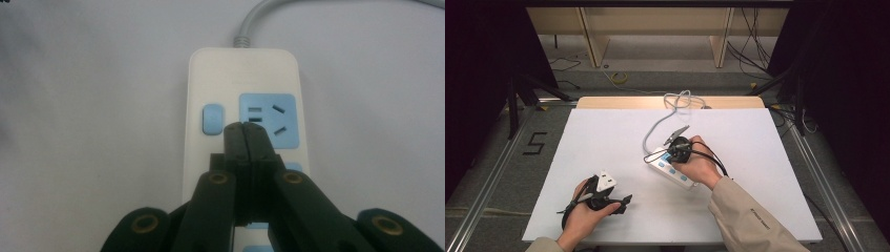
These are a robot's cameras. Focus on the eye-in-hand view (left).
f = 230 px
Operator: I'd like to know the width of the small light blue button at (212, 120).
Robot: 1.2 cm
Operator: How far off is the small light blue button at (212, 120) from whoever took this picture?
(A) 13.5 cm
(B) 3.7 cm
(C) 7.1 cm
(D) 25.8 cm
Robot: A
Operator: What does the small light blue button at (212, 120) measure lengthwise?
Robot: 1.9 cm
